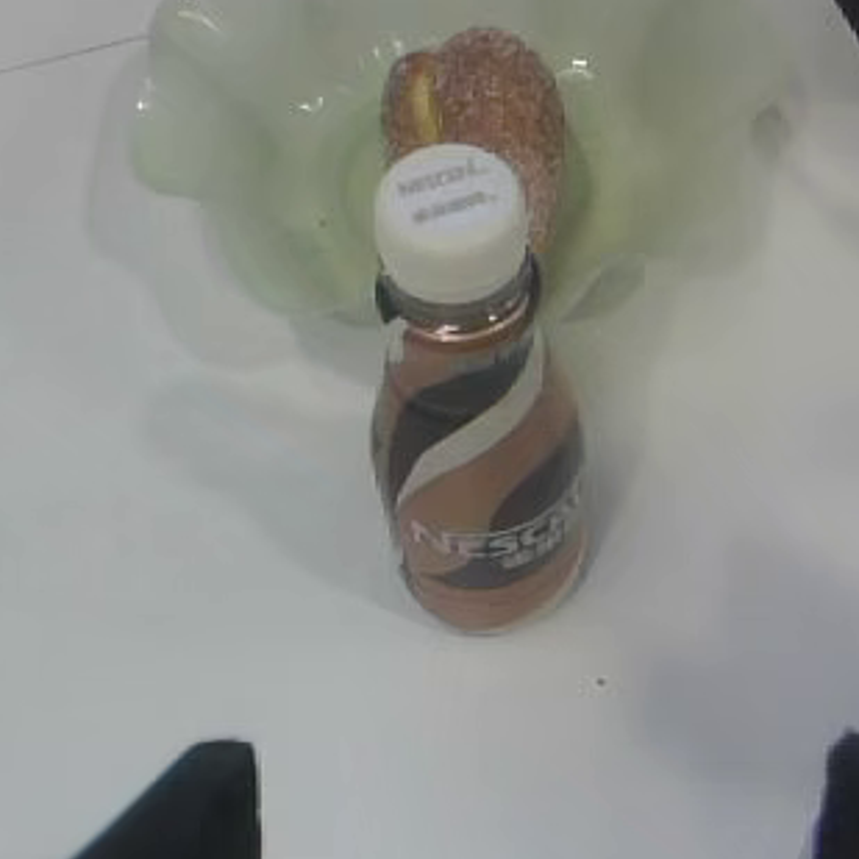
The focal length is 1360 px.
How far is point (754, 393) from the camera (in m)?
0.449
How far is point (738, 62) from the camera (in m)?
0.465
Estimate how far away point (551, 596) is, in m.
0.395
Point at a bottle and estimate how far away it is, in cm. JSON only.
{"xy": [476, 443], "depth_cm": 32.5}
